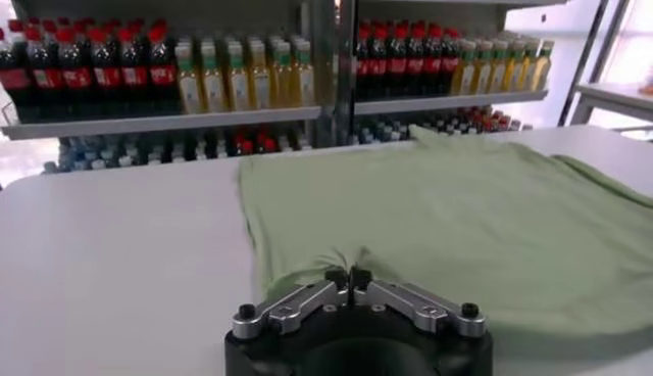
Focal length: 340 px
Which is at a greater distance from the camera, point x=262, y=184 or point x=473, y=254?
Point x=262, y=184.
Tell me the distance between point x=634, y=63 and the shirt at pixel x=459, y=216. A rough figure will do.
277 centimetres.
Pick the nearer of point x=475, y=51 and point x=122, y=208.
Point x=122, y=208.
Hey, which is nearer the camera, point x=409, y=275 or the shirt at pixel x=459, y=216?
Point x=409, y=275.
Depth check: which is nearer the camera, point x=634, y=63 or point x=555, y=268?
Point x=555, y=268.
